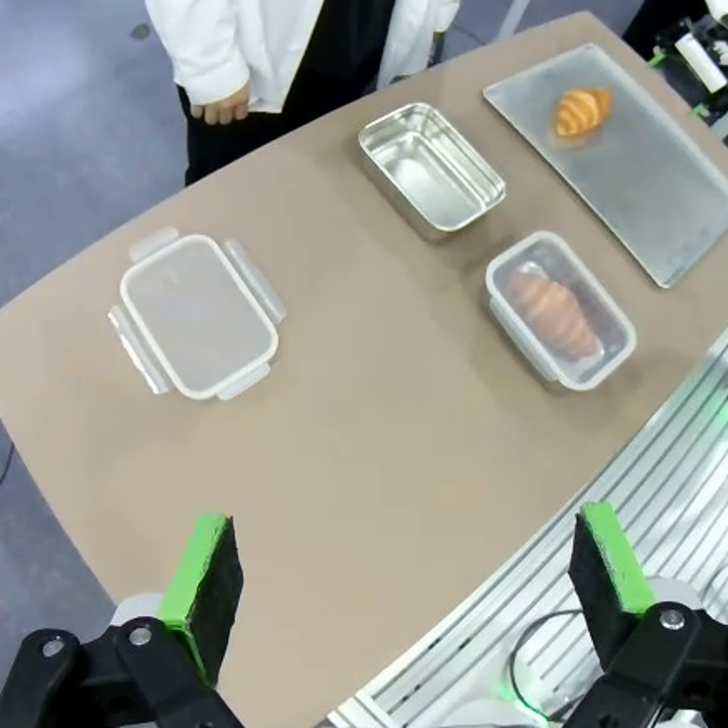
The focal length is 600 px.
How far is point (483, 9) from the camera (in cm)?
225.0
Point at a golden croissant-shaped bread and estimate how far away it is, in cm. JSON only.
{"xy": [582, 110], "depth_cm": 85.6}
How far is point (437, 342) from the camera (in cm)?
72.3
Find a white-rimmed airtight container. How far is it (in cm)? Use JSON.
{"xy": [607, 354], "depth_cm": 74.3}
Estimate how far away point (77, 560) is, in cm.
133.9
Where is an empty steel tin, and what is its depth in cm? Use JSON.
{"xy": [432, 170], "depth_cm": 80.2}
